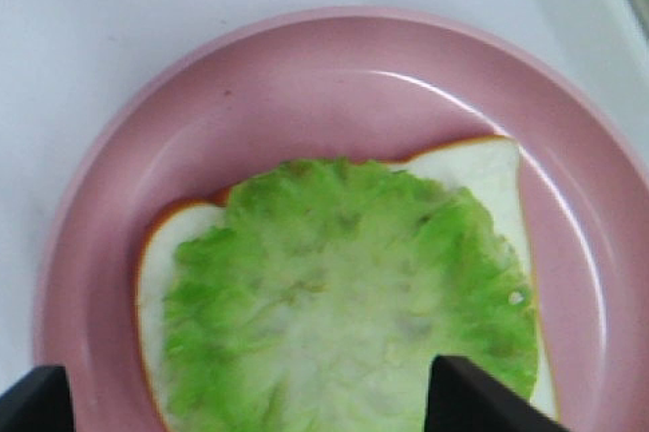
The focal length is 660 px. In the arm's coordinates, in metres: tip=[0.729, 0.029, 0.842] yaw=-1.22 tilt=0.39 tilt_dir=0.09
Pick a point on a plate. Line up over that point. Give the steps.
Plate: at (361, 83)
Going straight down, the gripper lands at: (211, 341)
Error right in the picture ≈ 0.051 m
Error up in the picture ≈ 0.085 m
Picture right, in the arm's axes = (cos(yaw), sin(yaw)) = (cos(-1.22), sin(-1.22)) = (0.344, -0.939)
Picture up, in the arm's axes = (-sin(yaw), cos(yaw)) = (0.939, 0.344)
Move = error right * picture right + error up * picture up = 0.051 * (0.344, -0.939) + 0.085 * (0.939, 0.344) = (0.097, -0.019) m
Goal = tip + move = (0.729, 0.029) + (0.097, -0.019) = (0.826, 0.010) m
Distance to move = sqrt(0.097^2 + (-0.019)^2) = 0.099 m
Lined up already (within 0.02 m)? 0.099 >= 0.02, so no
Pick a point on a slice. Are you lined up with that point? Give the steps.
Slice: at (299, 304)
Going straight down, the gripper lands at: (211, 341)
Error right in the picture ≈ 0.027 m
Error up in the picture ≈ 0.012 m
Picture right, in the arm's axes = (cos(yaw), sin(yaw)) = (cos(-1.22), sin(-1.22)) = (0.344, -0.939)
Picture up, in the arm's axes = (-sin(yaw), cos(yaw)) = (0.939, 0.344)
Move = error right * picture right + error up * picture up = 0.027 * (0.344, -0.939) + 0.012 * (0.939, 0.344) = (0.021, -0.021) m
Goal = tip + move = (0.729, 0.029) + (0.021, -0.021) = (0.750, 0.008) m
Distance to move = sqrt(0.021^2 + (-0.021)^2) = 0.030 m
Lined up (within 0.02 m)? 0.030 >= 0.02, so no
